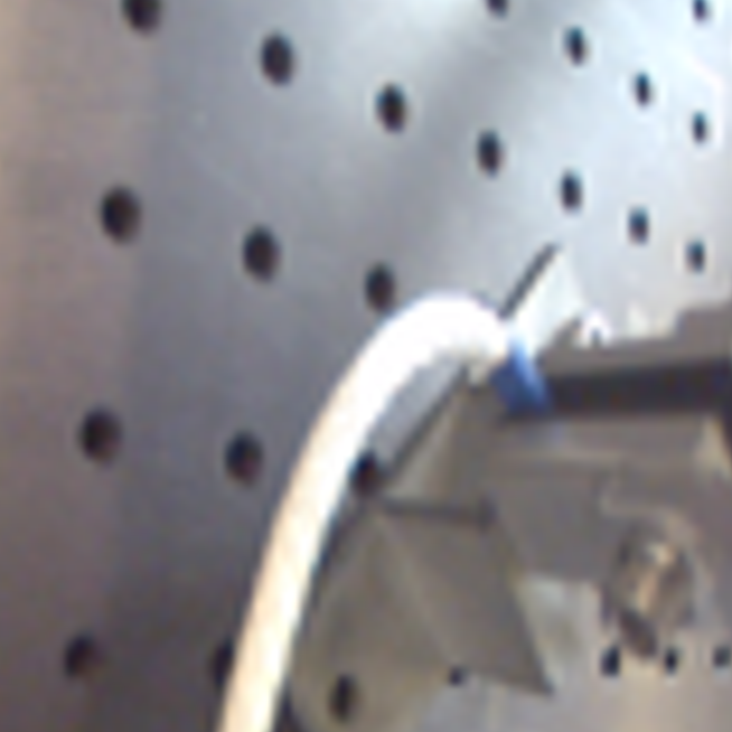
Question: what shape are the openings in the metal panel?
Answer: Round

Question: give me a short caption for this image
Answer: White cable bending beside perforated metal panel

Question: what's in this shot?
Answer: A white cable or tube curves down from a grey metal fixture with a blue band near its end, in front of a metal surface dotted with holes.

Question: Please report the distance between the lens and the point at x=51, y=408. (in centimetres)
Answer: 13.3 centimeters

